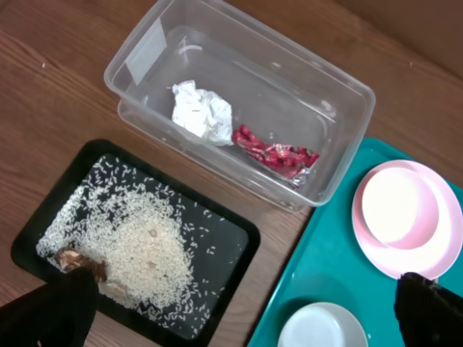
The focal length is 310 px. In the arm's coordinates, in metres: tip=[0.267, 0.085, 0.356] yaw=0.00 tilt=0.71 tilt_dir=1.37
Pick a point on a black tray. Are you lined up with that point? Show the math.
Black tray: at (232, 234)
Going straight down, the gripper lands at: (203, 258)
Offset right in the picture ~ 0.040 m
Offset up in the picture ~ 0.033 m
Picture right, in the arm's axes = (cos(yaw), sin(yaw)) = (cos(0.00), sin(0.00)) = (1.000, 0.000)
Picture up, in the arm's axes = (-sin(yaw), cos(yaw)) = (0.000, 1.000)
Move = offset right * picture right + offset up * picture up = 0.040 * (1.000, 0.000) + 0.033 * (0.000, 1.000) = (0.040, 0.033) m
New position = tip + move = (0.267, 0.085) + (0.040, 0.033) = (0.307, 0.118) m
Distance to move = sqrt(0.040**2 + 0.033**2) = 0.052 m
Lined up (within 0.02 m)? 0.052 >= 0.02, so no
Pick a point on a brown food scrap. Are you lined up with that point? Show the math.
Brown food scrap: at (71, 260)
Going straight down, the gripper lands at: (203, 258)
Offset right in the picture ~ -0.168 m
Offset up in the picture ~ -0.005 m
Picture right, in the arm's axes = (cos(yaw), sin(yaw)) = (cos(0.00), sin(0.00)) = (1.000, 0.000)
Picture up, in the arm's axes = (-sin(yaw), cos(yaw)) = (0.000, 1.000)
Move = offset right * picture right + offset up * picture up = -0.168 * (1.000, 0.000) + (-0.005) * (0.000, 1.000) = (-0.168, -0.005) m
New position = tip + move = (0.267, 0.085) + (-0.168, -0.005) = (0.099, 0.080) m
Distance to move = sqrt((-0.168)**2 + (-0.005)**2) = 0.168 m
Lined up (within 0.02 m)? 0.168 >= 0.02, so no
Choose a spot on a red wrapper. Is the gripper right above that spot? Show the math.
Red wrapper: at (288, 159)
Going straight down, the gripper lands at: (203, 258)
Offset right in the picture ~ 0.111 m
Offset up in the picture ~ 0.135 m
Picture right, in the arm's axes = (cos(yaw), sin(yaw)) = (cos(0.00), sin(0.00)) = (1.000, 0.000)
Picture up, in the arm's axes = (-sin(yaw), cos(yaw)) = (0.000, 1.000)
Move = offset right * picture right + offset up * picture up = 0.111 * (1.000, 0.000) + 0.135 * (0.000, 1.000) = (0.111, 0.135) m
New position = tip + move = (0.267, 0.085) + (0.111, 0.135) = (0.378, 0.220) m
Distance to move = sqrt(0.111**2 + 0.135**2) = 0.175 m
Lined up (within 0.02 m)? 0.175 >= 0.02, so no
